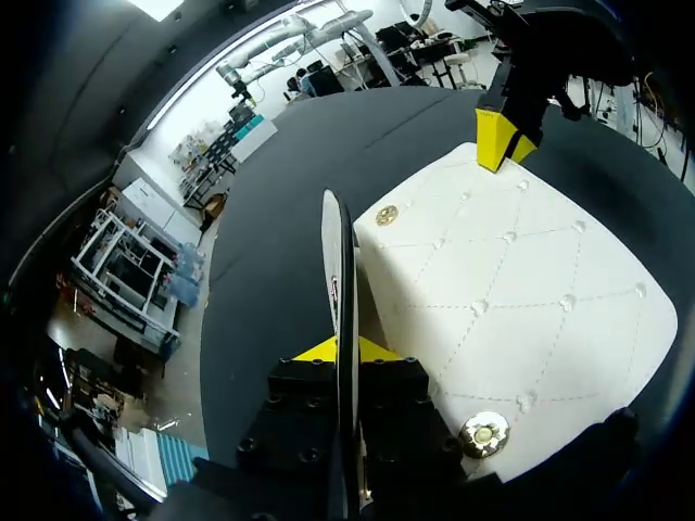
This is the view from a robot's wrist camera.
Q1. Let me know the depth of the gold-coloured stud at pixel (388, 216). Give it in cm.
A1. It's 16.7 cm away.

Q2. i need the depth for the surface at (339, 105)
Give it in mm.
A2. 741 mm from the camera.

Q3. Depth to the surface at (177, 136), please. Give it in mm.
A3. It's 3456 mm away.

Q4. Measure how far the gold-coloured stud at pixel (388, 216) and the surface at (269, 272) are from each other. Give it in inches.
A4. 8.4 in

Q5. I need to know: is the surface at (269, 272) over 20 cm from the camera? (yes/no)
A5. Yes

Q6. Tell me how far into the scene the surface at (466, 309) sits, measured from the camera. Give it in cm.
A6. That's 9.4 cm.

